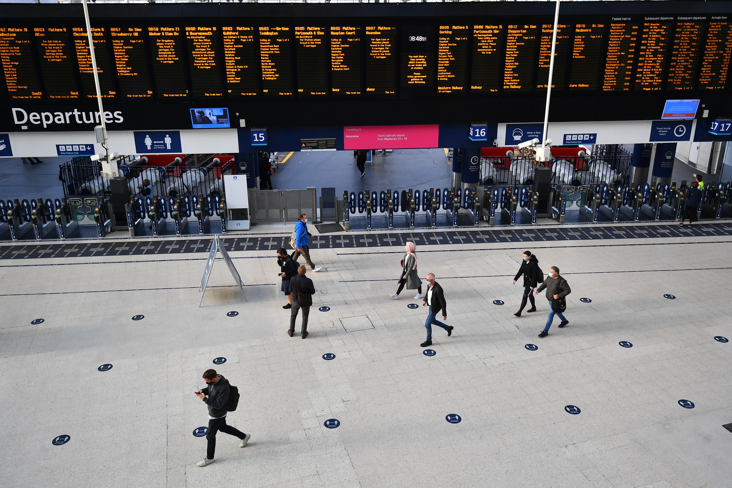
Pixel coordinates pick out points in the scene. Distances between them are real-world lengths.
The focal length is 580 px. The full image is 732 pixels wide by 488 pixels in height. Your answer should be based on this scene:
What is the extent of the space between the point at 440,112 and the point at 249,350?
888 centimetres

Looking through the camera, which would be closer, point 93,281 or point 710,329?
point 710,329

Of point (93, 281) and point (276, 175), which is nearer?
point (93, 281)

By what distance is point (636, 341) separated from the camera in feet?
35.0

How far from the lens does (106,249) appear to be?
51.2 ft

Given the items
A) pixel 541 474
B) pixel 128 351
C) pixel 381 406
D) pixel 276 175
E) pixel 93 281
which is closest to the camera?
pixel 541 474

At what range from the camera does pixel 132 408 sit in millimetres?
8812

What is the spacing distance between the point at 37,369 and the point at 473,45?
1240cm

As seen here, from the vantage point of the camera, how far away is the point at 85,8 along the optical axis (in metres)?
11.6

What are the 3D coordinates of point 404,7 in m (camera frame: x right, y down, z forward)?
(0.99, -6.05, 14.74)

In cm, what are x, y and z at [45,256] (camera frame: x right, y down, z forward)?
(-840, 32, 1510)

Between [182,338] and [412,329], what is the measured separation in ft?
14.4

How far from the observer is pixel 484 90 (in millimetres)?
15695

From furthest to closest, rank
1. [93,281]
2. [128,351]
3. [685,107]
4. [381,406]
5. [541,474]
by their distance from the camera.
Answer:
[685,107], [93,281], [128,351], [381,406], [541,474]

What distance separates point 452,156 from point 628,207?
6.69 m

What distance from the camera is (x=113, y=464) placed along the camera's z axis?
25.2 feet

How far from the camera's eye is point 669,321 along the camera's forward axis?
37.4ft

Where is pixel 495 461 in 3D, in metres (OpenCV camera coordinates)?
(1.72, 2.90, 7.67)

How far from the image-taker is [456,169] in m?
19.0

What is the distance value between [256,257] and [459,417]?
8.12 metres

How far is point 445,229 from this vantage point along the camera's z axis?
17156mm

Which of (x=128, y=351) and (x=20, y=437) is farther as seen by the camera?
(x=128, y=351)

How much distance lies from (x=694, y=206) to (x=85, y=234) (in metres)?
17.8
